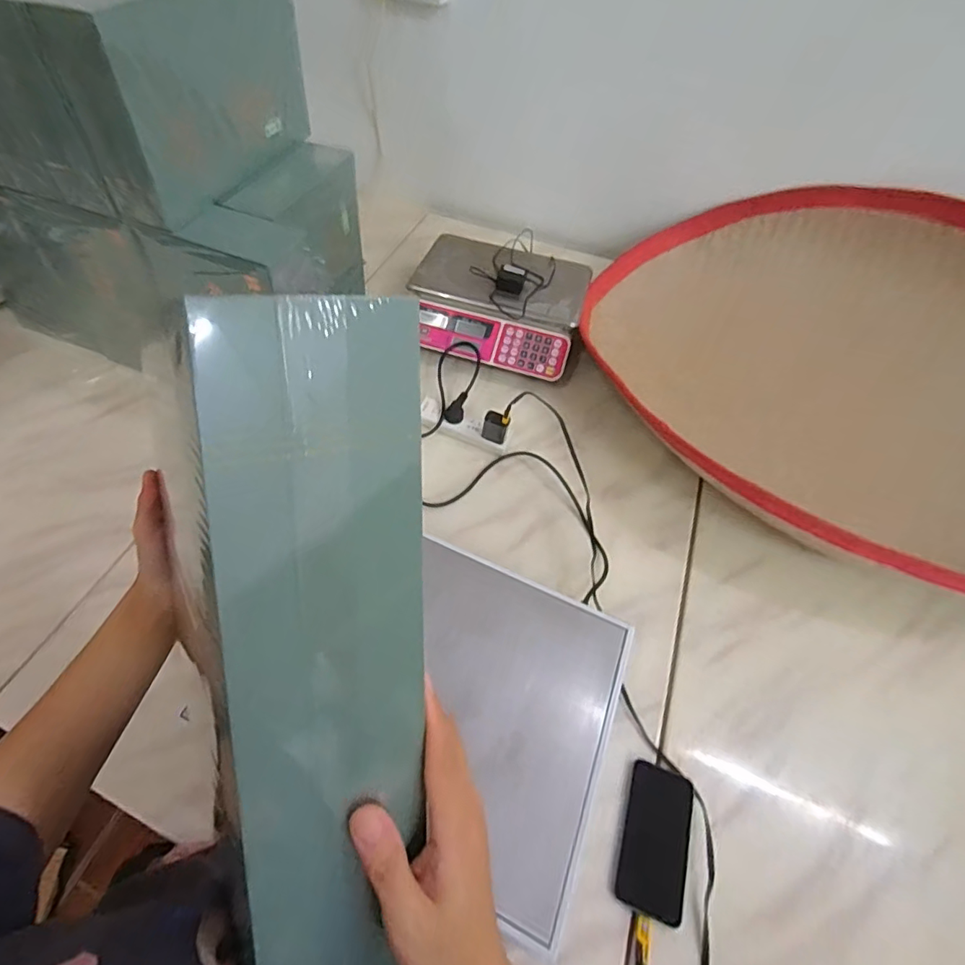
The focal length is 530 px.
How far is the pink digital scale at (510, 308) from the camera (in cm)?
108.4
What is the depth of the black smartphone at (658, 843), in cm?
59.7
